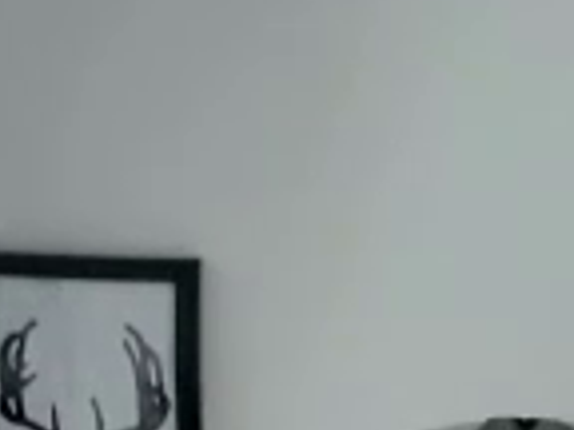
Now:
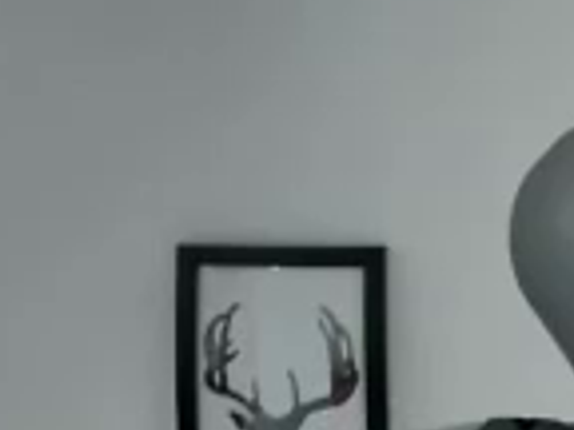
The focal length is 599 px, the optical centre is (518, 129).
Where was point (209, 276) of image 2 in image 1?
[2, 288]
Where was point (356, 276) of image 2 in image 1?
[166, 292]
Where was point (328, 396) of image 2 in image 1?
[136, 426]
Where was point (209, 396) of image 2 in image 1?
[4, 424]
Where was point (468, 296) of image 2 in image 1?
[291, 316]
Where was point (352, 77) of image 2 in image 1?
[171, 70]
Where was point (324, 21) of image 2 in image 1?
[144, 6]
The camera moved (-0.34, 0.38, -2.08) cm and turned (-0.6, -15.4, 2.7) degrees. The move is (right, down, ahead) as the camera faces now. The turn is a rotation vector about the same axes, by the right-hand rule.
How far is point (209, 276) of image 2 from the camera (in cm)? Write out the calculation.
Match in image 1: (2, 288)
Lens distortion: too large to triangulate
Estimated depth ~ 39.1 cm
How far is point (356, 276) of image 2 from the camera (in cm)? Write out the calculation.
Match in image 1: (166, 292)
Lens distortion: too large to triangulate
Estimated depth ~ 39.8 cm
